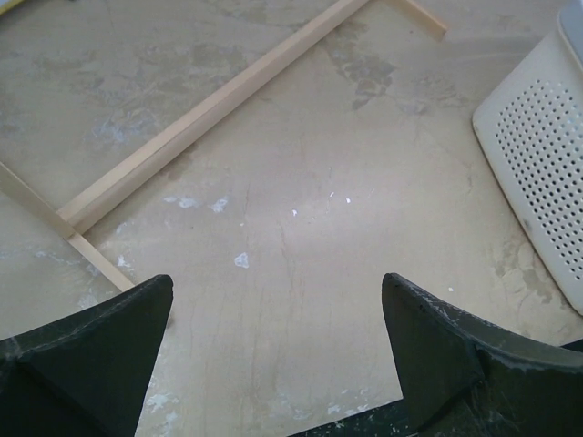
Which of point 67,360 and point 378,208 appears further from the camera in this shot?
point 378,208

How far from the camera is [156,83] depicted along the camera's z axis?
0.443 m

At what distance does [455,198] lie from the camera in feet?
1.561

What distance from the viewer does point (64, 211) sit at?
320mm

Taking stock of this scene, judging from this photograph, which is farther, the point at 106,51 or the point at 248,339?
the point at 106,51

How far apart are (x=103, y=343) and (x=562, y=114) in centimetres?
47.5

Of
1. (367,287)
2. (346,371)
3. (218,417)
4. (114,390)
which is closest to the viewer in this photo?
(114,390)

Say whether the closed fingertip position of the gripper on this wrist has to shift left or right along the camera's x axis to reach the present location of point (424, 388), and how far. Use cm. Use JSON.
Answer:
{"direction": "right", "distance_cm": 4.5}

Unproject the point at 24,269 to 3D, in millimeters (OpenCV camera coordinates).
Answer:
(-266, 46, 342)

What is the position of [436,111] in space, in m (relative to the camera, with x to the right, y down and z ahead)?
(0.209, -0.163, 0.523)

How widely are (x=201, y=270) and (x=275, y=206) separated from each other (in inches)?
4.40

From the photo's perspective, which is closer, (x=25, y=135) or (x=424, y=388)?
(x=424, y=388)

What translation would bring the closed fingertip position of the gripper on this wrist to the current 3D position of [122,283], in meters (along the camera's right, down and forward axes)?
(-0.156, 0.034, 0.186)

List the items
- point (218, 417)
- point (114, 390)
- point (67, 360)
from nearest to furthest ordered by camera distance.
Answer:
point (67, 360) → point (114, 390) → point (218, 417)

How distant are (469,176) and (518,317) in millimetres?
194

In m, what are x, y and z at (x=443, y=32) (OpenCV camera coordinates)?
(0.238, -0.306, 0.566)

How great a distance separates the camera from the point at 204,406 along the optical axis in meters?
0.334

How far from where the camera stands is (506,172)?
47.3cm

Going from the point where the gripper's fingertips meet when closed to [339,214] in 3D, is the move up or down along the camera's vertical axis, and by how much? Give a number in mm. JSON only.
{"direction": "up", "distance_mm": 34}

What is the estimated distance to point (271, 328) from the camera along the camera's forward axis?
0.370 m

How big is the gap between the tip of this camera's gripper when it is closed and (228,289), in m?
0.239

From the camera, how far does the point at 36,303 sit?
33.4 cm

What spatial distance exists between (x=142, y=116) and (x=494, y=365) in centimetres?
44.8

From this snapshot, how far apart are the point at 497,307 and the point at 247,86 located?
409mm

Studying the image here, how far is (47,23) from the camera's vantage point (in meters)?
0.440

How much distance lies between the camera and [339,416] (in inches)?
13.93

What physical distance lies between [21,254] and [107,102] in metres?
0.196
